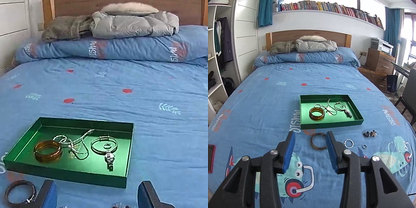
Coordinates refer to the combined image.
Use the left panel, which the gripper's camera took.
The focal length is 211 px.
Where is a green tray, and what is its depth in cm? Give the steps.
Position in the image: (22, 145)
Edges: (16, 143), (130, 156)
Size in the image = √((130 − 16)² + (156 − 143)²) = 115 px
Physical size ≈ 30.6 cm
Distance = focal length × physical size / size in the image = 211 × 30.6 / 115 = 56.1 cm
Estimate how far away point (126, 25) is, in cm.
125.5
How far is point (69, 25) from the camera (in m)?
1.37
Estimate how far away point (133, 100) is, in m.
0.80
